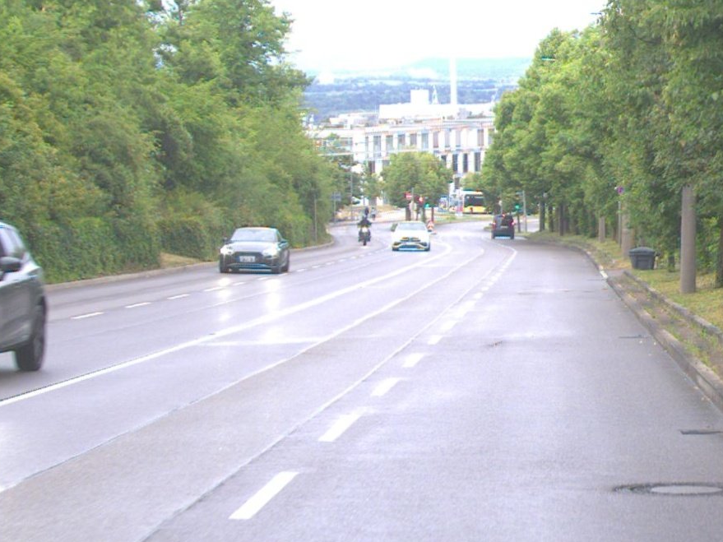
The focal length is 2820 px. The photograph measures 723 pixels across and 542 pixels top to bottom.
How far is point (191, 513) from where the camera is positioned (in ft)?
52.0

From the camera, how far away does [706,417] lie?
24602 mm

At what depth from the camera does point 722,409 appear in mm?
25229

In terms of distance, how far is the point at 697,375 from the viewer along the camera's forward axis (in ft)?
103

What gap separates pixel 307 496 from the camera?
17156mm

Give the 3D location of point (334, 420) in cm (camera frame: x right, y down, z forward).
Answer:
(-23, 126, 2390)

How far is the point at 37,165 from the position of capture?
6027 cm

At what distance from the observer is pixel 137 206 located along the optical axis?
78365mm

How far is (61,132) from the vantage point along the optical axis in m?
67.8

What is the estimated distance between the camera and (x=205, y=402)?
84.6ft
